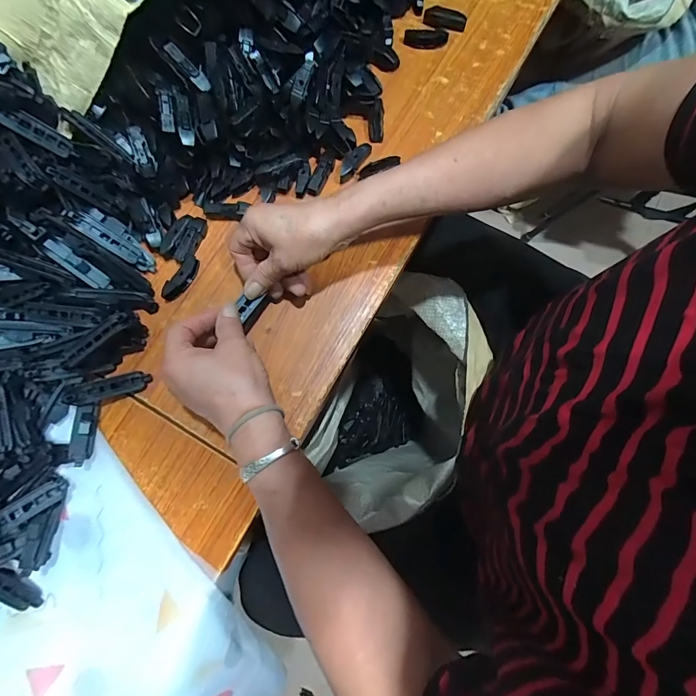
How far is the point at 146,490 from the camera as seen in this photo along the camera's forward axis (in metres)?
0.36

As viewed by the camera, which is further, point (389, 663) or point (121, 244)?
point (121, 244)

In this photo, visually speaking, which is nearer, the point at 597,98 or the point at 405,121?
the point at 597,98

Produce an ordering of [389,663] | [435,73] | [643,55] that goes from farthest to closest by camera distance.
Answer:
[643,55], [435,73], [389,663]

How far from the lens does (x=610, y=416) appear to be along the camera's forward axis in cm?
23.0

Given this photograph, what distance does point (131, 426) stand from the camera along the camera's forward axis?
1.209ft

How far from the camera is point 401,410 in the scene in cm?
80.5

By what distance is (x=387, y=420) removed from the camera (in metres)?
0.82

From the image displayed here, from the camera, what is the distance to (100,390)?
0.36 m

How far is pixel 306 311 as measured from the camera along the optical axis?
15.27 inches

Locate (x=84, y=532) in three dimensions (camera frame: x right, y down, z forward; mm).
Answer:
(-239, 166, 351)

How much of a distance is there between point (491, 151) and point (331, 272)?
0.19 metres

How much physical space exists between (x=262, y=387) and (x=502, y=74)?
46.5 cm

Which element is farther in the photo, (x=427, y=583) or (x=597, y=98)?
(x=427, y=583)

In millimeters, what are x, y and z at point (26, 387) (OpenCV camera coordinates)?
(-299, 36, 354)

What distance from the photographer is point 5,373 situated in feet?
1.12

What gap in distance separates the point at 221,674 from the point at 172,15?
0.63 metres

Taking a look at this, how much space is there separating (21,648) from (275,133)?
0.51 metres

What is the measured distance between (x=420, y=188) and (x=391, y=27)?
0.29m

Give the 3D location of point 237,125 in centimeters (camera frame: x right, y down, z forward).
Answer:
(-11.2, -22.7, 36.8)

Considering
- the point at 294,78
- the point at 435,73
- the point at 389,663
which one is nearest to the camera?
the point at 389,663

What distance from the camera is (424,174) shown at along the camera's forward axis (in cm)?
29.9

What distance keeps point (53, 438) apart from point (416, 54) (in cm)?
58.5
